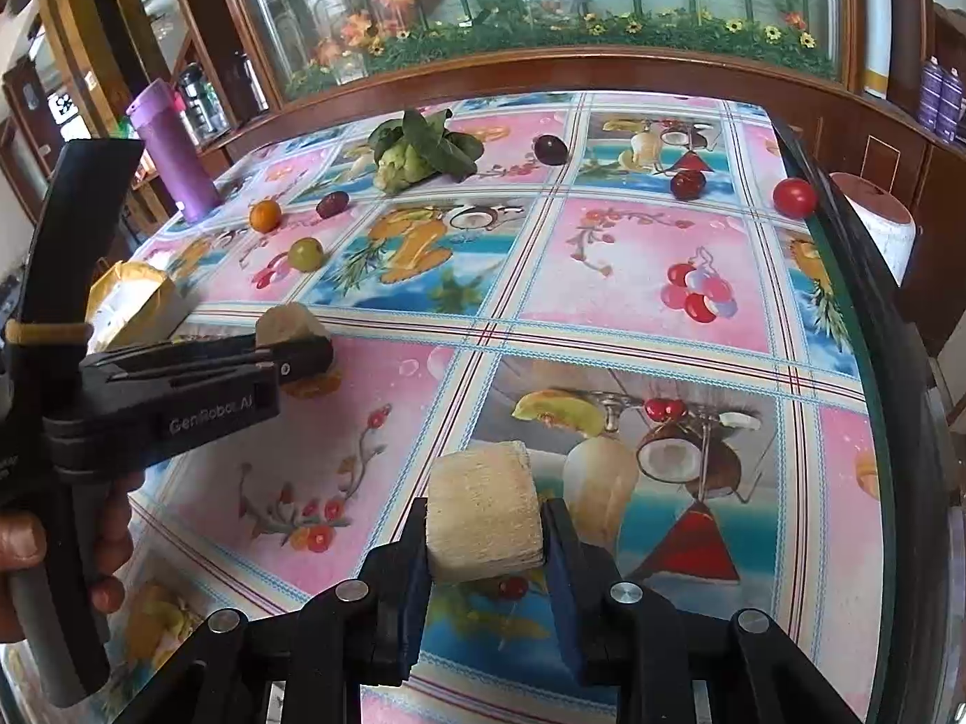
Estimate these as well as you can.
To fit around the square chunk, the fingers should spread 1.2 in.
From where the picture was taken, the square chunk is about 4.2 in away.
